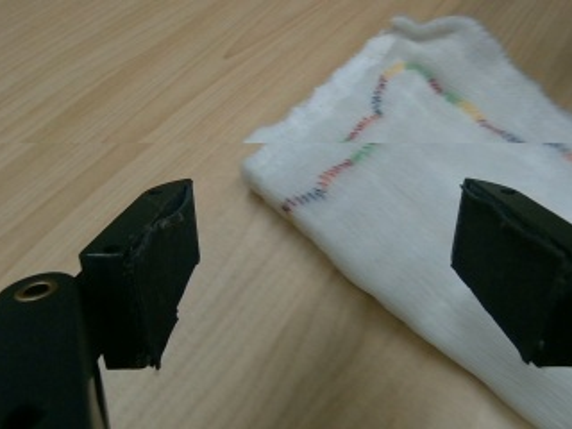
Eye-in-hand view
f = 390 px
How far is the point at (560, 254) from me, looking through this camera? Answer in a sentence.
The camera is separated from the point at (560, 254) by 6.6 cm.
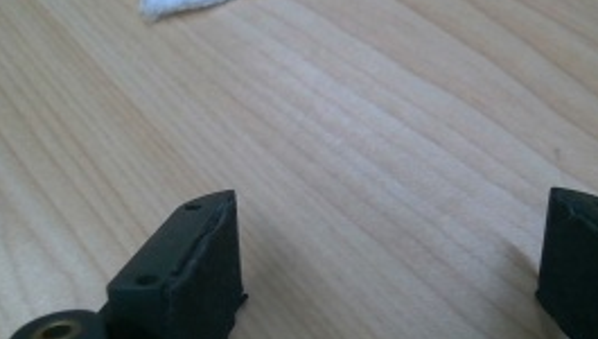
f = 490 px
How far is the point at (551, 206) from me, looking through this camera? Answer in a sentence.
The camera is separated from the point at (551, 206) by 8.1 cm.
